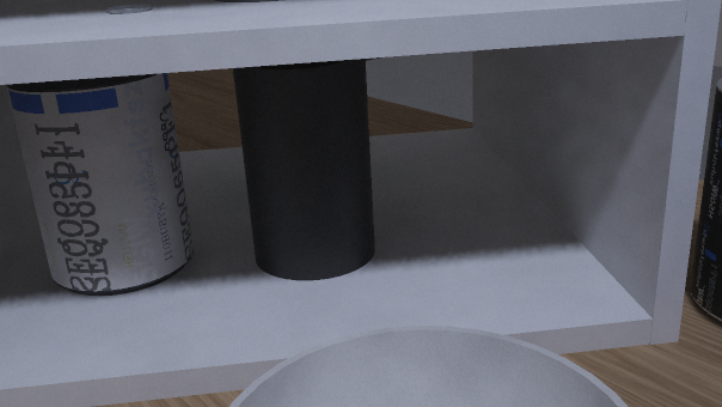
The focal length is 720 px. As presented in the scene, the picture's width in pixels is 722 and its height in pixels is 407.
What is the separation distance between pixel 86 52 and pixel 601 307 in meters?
0.24

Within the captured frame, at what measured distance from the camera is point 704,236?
32.9 cm

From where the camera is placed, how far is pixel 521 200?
44.9 cm

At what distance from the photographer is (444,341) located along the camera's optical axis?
0.865 ft

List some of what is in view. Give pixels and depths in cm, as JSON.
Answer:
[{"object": "mug", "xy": [307, 166], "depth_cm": 34.2}]

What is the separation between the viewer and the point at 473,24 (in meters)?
0.26

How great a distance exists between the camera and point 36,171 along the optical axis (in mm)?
340

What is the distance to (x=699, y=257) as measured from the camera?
0.34m

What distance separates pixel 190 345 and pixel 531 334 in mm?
149

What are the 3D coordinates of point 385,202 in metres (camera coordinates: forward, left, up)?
(0.457, -0.016, 0.000)

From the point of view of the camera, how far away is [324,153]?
0.34 metres

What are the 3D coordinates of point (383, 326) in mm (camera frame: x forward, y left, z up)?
(321, -10, -55)

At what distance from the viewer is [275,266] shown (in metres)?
0.37
